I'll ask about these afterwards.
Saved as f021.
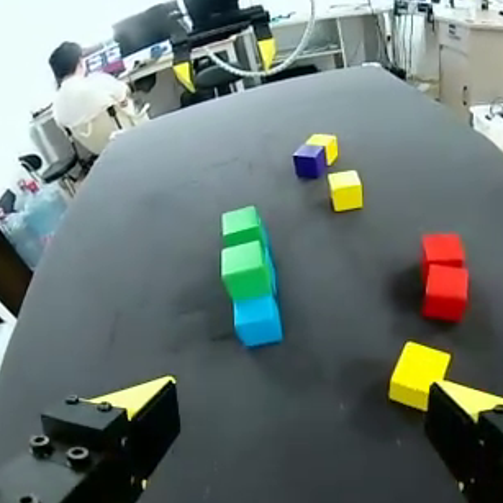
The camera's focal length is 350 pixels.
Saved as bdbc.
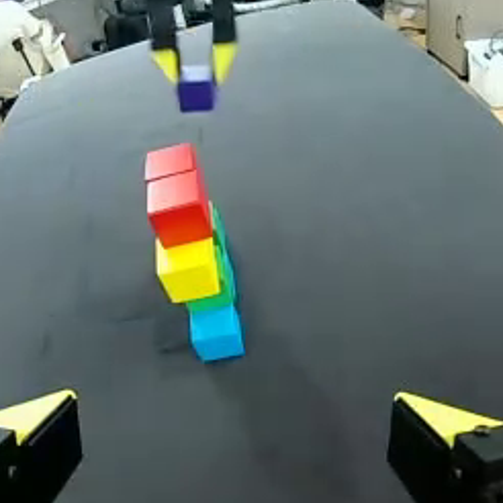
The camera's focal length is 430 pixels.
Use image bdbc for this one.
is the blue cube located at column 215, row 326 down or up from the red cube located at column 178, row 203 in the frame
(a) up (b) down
b
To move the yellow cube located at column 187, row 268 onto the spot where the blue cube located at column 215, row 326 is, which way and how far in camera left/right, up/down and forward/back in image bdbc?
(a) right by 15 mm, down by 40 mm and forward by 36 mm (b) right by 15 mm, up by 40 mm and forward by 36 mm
a
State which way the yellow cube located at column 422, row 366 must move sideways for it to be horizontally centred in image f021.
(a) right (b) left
b
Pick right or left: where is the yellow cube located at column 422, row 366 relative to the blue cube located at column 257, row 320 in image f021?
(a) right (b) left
a
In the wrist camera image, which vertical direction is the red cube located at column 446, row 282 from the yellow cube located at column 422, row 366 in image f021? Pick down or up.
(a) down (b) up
b
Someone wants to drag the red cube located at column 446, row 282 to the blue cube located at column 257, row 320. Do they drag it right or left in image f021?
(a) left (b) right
a
